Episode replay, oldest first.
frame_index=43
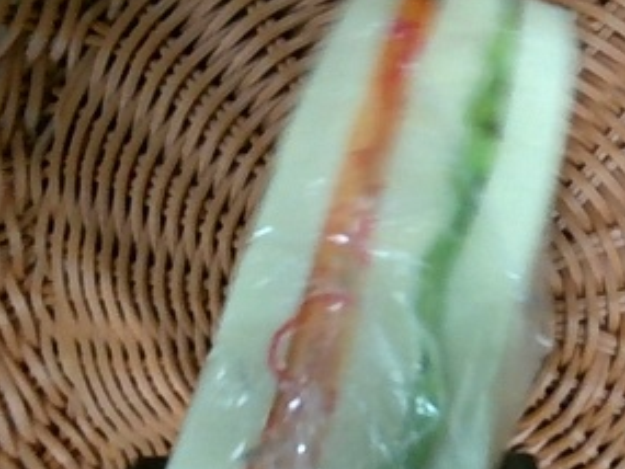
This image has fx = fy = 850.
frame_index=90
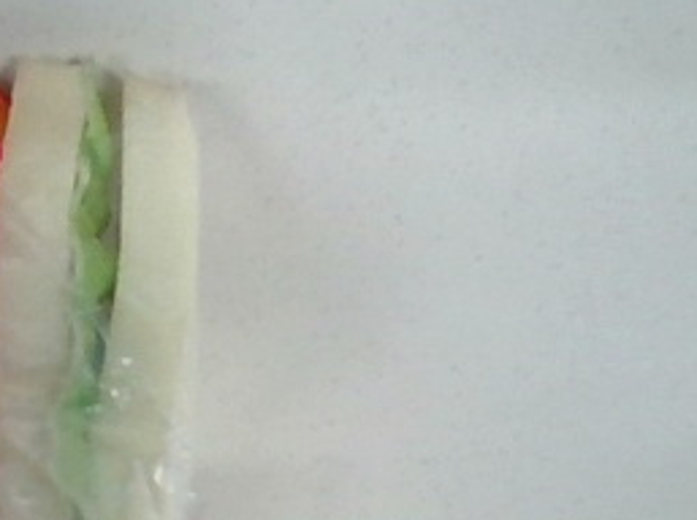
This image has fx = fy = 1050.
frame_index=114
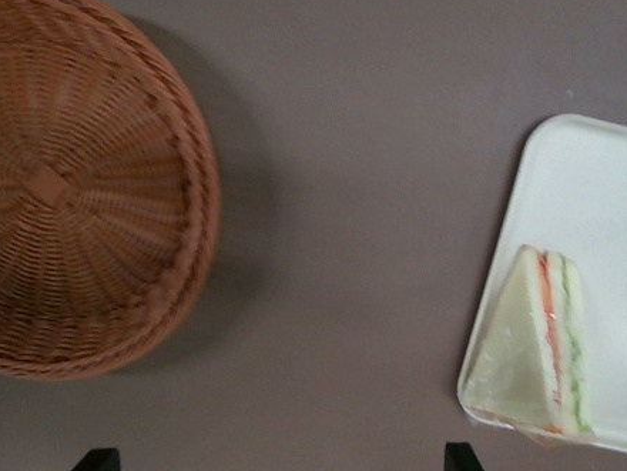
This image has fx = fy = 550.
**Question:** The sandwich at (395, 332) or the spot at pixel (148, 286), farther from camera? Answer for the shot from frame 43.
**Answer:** the spot at pixel (148, 286)

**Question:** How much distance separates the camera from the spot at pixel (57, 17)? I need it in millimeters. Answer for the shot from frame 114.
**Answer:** roughly 407 mm

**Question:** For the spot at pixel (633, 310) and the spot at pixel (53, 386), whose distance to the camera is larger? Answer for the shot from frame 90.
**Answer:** the spot at pixel (633, 310)

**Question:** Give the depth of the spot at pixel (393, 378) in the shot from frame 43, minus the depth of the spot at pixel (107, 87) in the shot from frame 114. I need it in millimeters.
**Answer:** -304 mm

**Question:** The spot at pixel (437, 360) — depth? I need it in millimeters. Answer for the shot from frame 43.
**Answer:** roughly 140 mm

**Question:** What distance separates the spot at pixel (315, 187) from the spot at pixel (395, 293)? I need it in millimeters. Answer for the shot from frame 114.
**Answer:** roughly 111 mm

